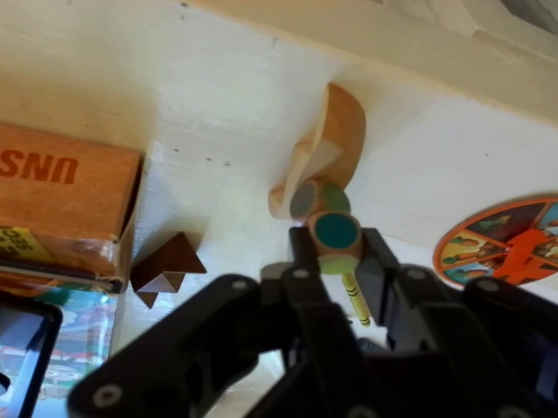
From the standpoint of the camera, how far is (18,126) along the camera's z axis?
18.0 centimetres

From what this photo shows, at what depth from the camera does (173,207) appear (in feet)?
0.756

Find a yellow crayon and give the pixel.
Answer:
[356, 299]

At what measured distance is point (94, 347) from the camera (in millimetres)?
220

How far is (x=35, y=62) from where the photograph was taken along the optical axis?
0.160m

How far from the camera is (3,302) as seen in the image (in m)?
0.172

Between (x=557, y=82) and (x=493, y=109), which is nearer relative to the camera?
(x=493, y=109)

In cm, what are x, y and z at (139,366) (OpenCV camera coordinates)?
(-2.9, 3.3, 8.7)

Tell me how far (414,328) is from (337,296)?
21.0cm

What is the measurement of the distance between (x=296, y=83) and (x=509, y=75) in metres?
0.111

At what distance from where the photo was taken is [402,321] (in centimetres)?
12.0

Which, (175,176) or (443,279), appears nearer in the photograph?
(175,176)

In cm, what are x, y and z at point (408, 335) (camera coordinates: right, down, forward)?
(3.4, 3.3, 11.4)

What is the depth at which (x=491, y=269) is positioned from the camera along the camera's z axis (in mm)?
278

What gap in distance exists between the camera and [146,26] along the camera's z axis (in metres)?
0.152

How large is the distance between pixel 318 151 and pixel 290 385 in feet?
0.339

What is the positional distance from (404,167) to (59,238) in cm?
15.8

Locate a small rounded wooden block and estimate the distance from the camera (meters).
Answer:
(336,230), 0.160 meters

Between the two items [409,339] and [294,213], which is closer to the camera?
[409,339]
